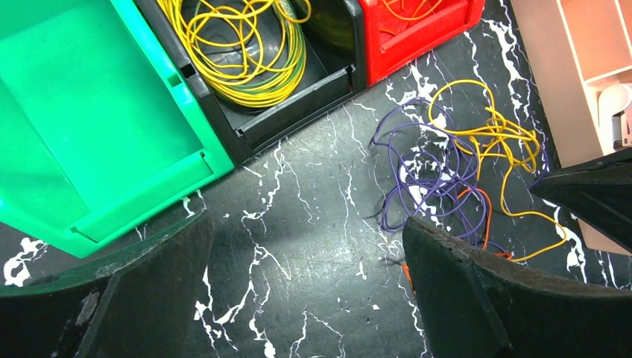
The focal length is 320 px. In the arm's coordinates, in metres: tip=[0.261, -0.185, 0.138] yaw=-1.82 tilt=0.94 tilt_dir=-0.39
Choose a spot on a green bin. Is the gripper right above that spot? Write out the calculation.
Green bin: at (110, 145)
Going straight down, the gripper lands at: (279, 211)
Error right in the picture ≈ -0.130 m
Error up in the picture ≈ 0.050 m
Picture right, in the arm's axes = (cos(yaw), sin(yaw)) = (cos(-1.82), sin(-1.82)) = (-0.247, -0.969)
Picture up, in the arm's axes = (-sin(yaw), cos(yaw)) = (0.969, -0.247)
Move = error right * picture right + error up * picture up = -0.130 * (-0.247, -0.969) + 0.050 * (0.969, -0.247) = (0.081, 0.114) m
Target = tip + move = (0.261, -0.185) + (0.081, 0.114) = (0.342, -0.071) m
Distance to move = sqrt(0.081^2 + 0.114^2) = 0.140 m
Lined up (within 0.02 m)? 0.140 >= 0.02, so no
